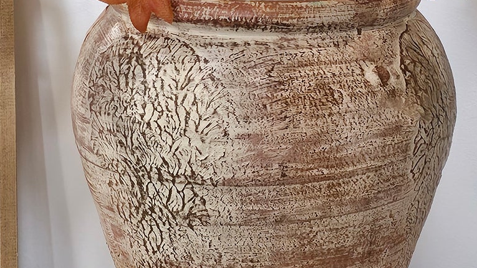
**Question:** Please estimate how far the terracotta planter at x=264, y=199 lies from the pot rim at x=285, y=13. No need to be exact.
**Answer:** Somewhere around 12cm.

